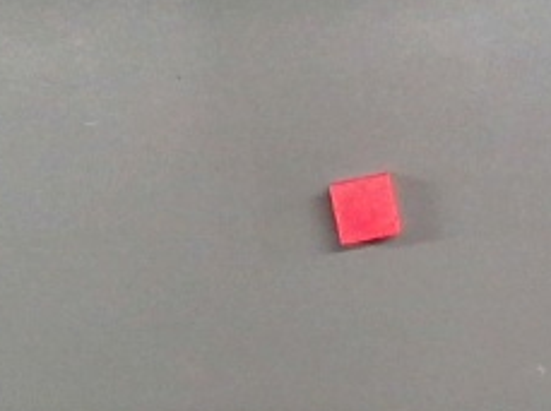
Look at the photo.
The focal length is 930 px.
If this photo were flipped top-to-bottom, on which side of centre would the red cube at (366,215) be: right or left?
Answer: right
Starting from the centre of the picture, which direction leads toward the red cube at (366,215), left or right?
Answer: right
